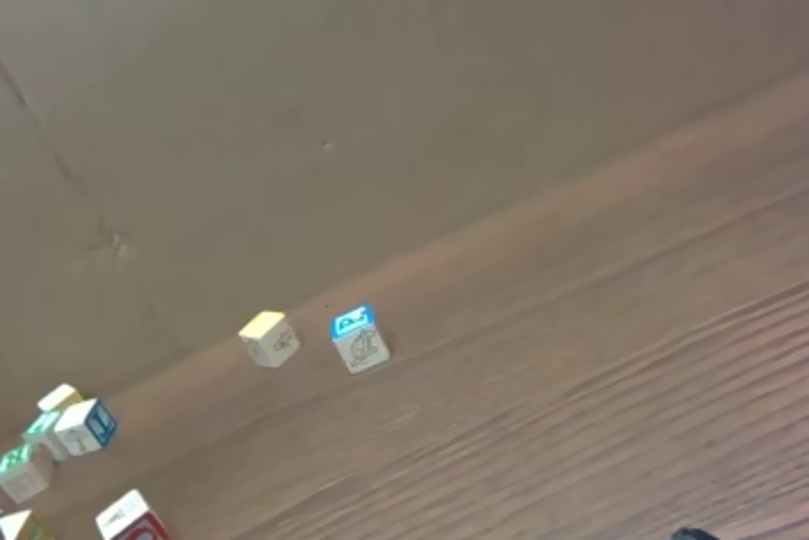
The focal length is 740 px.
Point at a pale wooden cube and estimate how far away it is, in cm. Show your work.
Pixel: (23, 470)
Edges: (2, 484), (51, 456)
Apparent span = √((51 − 2)² + (484 − 456)²) = 56 px
Physical span ≈ 4.1 cm
Depth = focal length × physical span ÷ apparent span = 740 × 4.1 ÷ 56 = 54.2 cm
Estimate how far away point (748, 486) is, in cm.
29.1
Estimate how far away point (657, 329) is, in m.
0.40
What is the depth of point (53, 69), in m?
0.56
